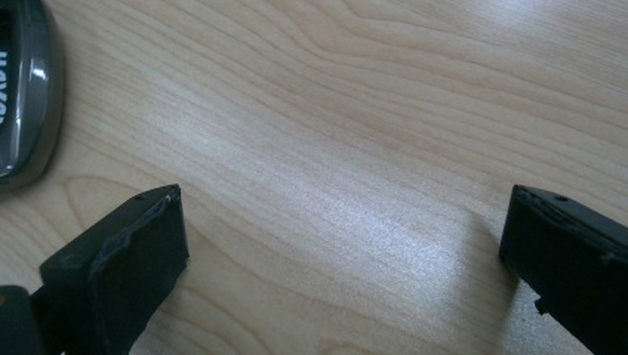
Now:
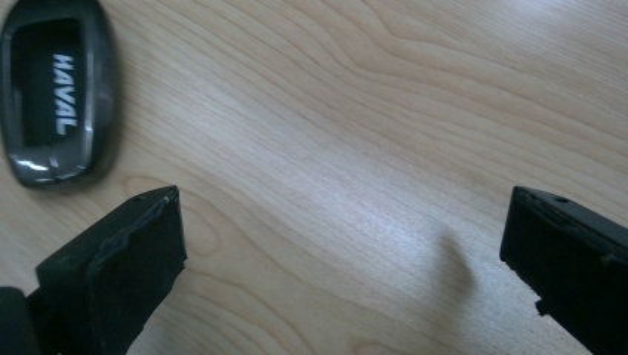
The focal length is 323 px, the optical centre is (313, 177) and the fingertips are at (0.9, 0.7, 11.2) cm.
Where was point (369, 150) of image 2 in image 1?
[335, 133]
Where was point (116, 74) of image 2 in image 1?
[57, 69]
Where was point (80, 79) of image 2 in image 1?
[13, 74]
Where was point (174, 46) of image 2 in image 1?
[123, 39]
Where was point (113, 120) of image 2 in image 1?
[51, 117]
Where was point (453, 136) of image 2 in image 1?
[427, 115]
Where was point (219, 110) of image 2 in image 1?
[172, 102]
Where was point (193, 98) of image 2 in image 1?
[143, 91]
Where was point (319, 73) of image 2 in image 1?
[279, 58]
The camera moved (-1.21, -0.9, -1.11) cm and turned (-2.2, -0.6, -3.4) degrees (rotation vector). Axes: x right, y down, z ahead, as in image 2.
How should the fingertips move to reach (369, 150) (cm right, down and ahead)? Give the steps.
Same point in image 1: (335, 133)
Lens distortion: small
Corrected for the turn = (335, 133) rotated by (2.2, 0.6, 3.4) degrees = (341, 122)
Disparity in x = 341 - 369 = -28 px
Pixels from centre = 341 - 313 = 28 px
Depth = (focal length * move right - pixels from centre * move ahead) / disparity = (323 * (-1.21) - 28 * (-1.11)) / (-28) = (-390.83 - (-31.08)) / (-28) = -359.75 / (-28) = 12.8 cm
Right of the camera = (x - centre x) * depth / focal length = (369 - 313) * 12.8 / 323 = 2.2 cm
Down from the camera = (y - centre y) * depth / focal length = (150 - 177) * 12.8 / 323 = -1.1 cm
From the fingertips = (right, down, depth) - fingertips = (2.2, -1.1, 12.8) - (0.9, 0.7, 11.2) = (1.3, -1.8, 1.6) cm
Between the fingers? no
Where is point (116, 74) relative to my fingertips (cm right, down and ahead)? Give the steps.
Same point in image 1: (57, 69)
Lens distortion: small
Corrected for the turn = (57, 69) rotated by (2.2, 0.6, 3.4) degrees = (66, 41)
Disparity in x = 66 - 116 = -50 px
Pixels from centre = 66 - 313 = -247 px
Depth = (focal length * move right - pixels from centre * move ahead) / disparity = (323 * (-1.21) - (-247) * (-1.11)) / (-50) = (-390.83 - 274.17) / (-50) = -665 / (-50) = 13.3 cm
Right of the camera = (x - centre x) * depth / focal length = (116 - 313) * 13.3 / 323 = -8.1 cm
Down from the camera = (y - centre y) * depth / focal length = (74 - 177) * 13.3 / 323 = -4.2 cm
From the fingertips = (right, down, depth) - fingertips = (-8.1, -4.2, 13.3) - (0.9, 0.7, 11.2) = (-9.0, -4.9, 2.1) cm
Between the fingers? no
